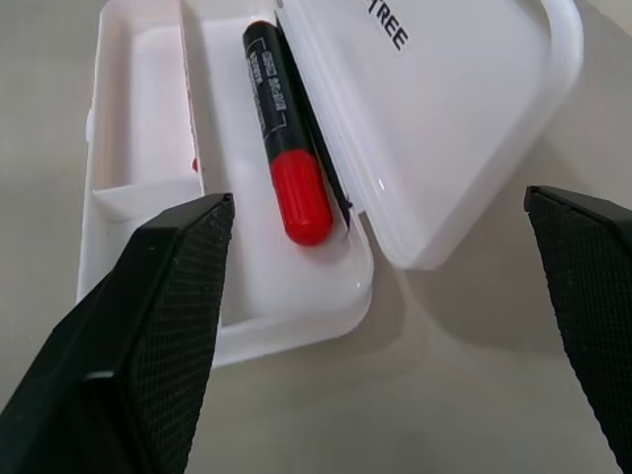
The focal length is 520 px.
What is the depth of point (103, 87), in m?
0.204
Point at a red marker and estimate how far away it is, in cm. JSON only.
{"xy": [296, 174], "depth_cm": 17.1}
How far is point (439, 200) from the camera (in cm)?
13.3
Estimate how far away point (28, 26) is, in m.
0.257
